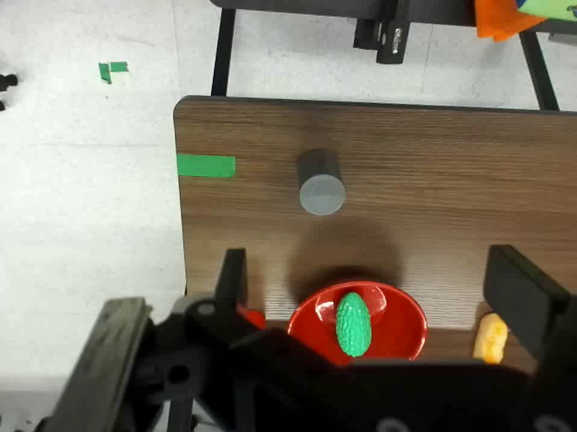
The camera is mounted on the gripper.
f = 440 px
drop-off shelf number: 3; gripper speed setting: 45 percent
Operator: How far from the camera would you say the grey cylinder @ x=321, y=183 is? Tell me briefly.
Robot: The z-distance from the camera to the grey cylinder @ x=321, y=183 is 40.4 centimeters.
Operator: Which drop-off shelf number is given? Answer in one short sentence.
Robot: The drop-off shelf number is 3.
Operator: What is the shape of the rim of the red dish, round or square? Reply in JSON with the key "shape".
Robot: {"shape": "round"}
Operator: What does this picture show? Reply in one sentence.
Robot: A black gripper is over a brown wood-grain table that holds several objects, including a grey cylinder and a red bowl with a bumpy green item inside.
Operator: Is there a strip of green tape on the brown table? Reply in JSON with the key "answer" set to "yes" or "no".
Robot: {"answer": "yes"}
